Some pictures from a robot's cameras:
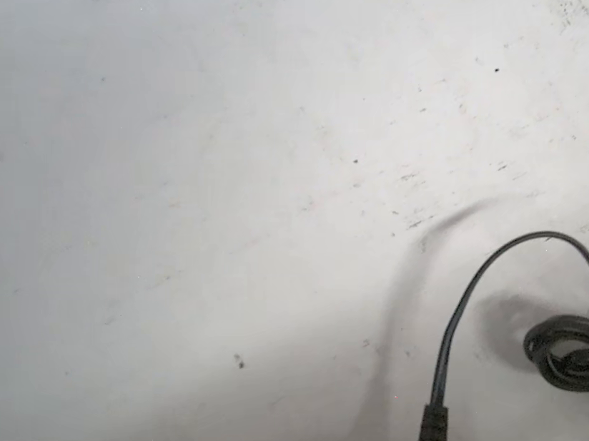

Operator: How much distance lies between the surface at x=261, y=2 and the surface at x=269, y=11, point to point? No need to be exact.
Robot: 4 millimetres.
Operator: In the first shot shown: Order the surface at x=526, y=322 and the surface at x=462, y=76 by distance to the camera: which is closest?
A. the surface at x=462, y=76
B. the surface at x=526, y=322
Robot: B. the surface at x=526, y=322
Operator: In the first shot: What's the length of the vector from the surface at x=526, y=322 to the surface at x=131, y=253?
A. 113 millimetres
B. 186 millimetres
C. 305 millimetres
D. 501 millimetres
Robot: A. 113 millimetres
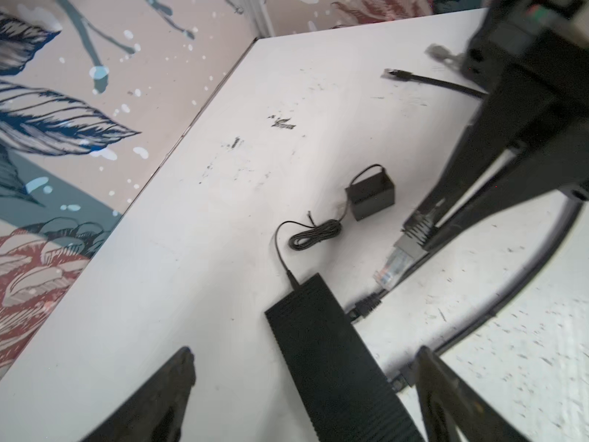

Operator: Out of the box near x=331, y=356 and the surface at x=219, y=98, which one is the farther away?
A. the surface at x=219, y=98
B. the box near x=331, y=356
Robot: A. the surface at x=219, y=98
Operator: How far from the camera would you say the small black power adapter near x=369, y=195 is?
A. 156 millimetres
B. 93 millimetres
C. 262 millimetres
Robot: C. 262 millimetres
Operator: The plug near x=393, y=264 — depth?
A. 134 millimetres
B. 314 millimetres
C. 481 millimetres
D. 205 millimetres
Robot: A. 134 millimetres
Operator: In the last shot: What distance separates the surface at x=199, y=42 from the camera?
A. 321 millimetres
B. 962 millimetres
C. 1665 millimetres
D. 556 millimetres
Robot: D. 556 millimetres
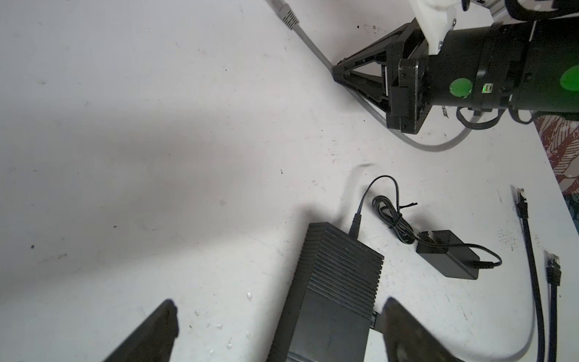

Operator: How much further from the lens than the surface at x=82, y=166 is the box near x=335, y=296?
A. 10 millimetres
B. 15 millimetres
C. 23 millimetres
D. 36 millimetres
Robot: D. 36 millimetres
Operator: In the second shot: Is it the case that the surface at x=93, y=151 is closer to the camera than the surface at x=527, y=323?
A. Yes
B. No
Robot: B. No
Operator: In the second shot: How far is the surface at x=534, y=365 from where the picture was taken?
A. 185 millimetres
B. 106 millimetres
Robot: A. 185 millimetres
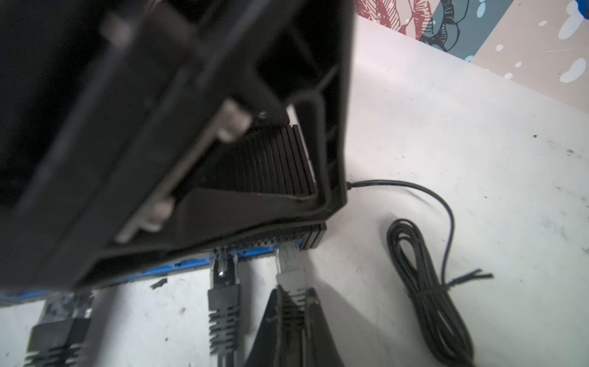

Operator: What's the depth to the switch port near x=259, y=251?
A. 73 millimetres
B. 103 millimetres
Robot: B. 103 millimetres
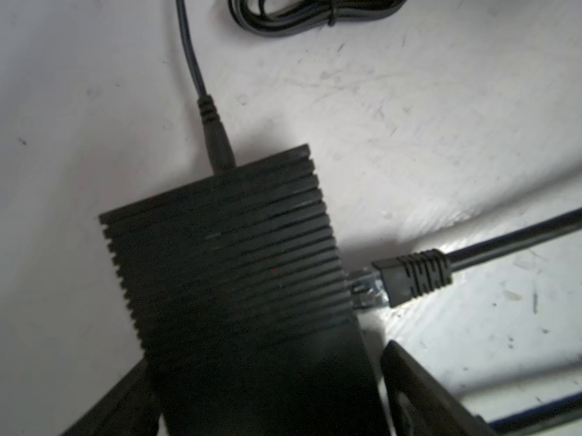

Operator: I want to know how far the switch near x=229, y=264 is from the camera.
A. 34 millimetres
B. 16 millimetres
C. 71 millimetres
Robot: C. 71 millimetres
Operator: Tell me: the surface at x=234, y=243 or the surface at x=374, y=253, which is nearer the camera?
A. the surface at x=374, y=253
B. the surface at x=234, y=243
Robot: B. the surface at x=234, y=243
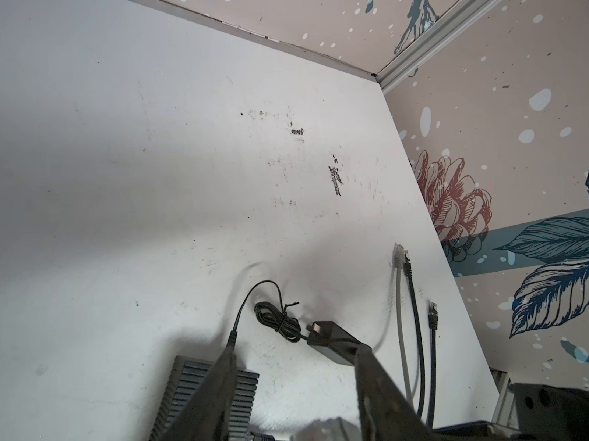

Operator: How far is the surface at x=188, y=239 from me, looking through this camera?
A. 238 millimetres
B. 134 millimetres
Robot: A. 238 millimetres
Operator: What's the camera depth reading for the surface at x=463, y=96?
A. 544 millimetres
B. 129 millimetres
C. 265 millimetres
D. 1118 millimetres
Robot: A. 544 millimetres
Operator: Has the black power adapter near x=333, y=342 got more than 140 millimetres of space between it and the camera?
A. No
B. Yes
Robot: B. Yes
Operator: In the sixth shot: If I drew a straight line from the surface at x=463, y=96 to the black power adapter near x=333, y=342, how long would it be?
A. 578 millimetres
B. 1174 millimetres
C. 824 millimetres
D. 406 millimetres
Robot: A. 578 millimetres
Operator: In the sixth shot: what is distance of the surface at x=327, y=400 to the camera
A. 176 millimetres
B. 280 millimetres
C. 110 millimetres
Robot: B. 280 millimetres
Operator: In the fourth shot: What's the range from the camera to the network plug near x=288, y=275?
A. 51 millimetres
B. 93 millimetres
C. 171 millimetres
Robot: B. 93 millimetres
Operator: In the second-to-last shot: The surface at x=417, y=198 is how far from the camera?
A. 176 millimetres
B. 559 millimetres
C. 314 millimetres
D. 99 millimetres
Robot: D. 99 millimetres
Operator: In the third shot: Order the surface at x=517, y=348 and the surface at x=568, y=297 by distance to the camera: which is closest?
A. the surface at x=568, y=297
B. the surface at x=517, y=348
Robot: B. the surface at x=517, y=348
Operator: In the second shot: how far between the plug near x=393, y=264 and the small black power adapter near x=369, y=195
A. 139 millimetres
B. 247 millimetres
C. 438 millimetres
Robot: A. 139 millimetres
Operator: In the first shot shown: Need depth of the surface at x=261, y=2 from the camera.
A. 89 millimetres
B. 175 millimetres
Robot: B. 175 millimetres
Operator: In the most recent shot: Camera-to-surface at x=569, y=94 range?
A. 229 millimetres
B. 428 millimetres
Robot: B. 428 millimetres
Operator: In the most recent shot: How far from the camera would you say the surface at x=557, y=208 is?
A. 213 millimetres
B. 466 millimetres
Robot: B. 466 millimetres
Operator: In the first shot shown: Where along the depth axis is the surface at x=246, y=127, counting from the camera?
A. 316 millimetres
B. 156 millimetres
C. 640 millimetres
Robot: B. 156 millimetres
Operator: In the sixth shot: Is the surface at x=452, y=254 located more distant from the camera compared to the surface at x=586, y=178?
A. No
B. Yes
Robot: B. Yes
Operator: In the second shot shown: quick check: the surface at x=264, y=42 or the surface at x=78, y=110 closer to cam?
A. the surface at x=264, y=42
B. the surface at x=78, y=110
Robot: B. the surface at x=78, y=110
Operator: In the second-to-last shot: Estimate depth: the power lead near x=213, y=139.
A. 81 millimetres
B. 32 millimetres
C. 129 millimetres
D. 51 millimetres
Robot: A. 81 millimetres
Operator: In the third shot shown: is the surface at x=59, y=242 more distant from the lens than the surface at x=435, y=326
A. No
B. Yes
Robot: A. No
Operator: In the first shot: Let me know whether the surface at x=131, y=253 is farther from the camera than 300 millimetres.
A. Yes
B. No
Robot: B. No
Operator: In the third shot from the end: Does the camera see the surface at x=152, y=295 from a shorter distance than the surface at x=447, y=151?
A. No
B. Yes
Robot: B. Yes
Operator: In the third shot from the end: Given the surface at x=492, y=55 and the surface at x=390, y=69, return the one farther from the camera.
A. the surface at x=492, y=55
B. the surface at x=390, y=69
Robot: A. the surface at x=492, y=55
